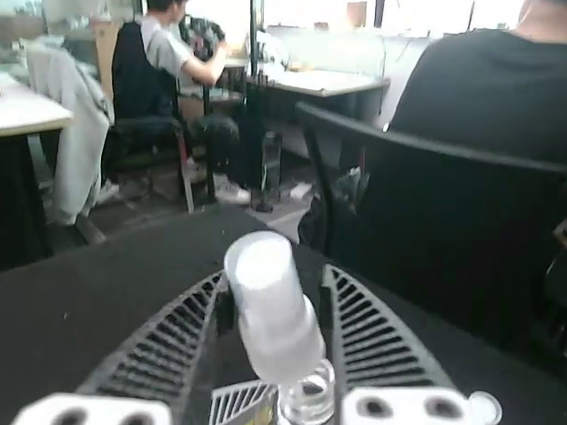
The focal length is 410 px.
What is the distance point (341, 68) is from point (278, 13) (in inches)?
26.03

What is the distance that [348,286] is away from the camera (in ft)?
0.369

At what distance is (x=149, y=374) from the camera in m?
0.088

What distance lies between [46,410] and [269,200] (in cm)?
212.1

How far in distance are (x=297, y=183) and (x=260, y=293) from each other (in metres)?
2.298

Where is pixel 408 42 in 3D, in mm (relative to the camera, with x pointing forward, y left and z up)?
(2224, -665, 909)

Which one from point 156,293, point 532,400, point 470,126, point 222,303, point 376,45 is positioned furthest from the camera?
point 376,45

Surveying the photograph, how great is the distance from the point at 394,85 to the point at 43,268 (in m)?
2.167

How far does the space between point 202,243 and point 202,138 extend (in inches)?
57.63

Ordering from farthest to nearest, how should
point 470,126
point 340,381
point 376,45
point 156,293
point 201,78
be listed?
point 376,45
point 201,78
point 470,126
point 156,293
point 340,381

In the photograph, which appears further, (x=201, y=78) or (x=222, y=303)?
(x=201, y=78)

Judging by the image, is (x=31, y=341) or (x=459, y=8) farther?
(x=459, y=8)

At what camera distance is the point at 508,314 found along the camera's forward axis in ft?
2.055

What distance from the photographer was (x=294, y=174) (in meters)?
2.505

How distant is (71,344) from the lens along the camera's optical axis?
1.433 feet

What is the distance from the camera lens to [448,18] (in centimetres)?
207.1

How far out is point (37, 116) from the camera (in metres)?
1.272

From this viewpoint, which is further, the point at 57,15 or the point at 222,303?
the point at 57,15

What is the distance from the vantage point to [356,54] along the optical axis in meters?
2.448

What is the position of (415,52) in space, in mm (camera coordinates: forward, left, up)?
(2209, -699, 849)

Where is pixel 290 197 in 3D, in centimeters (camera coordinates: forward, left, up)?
(225.1, -4.0, 8.4)

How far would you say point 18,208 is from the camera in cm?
135.1

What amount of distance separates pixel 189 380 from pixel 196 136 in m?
1.968
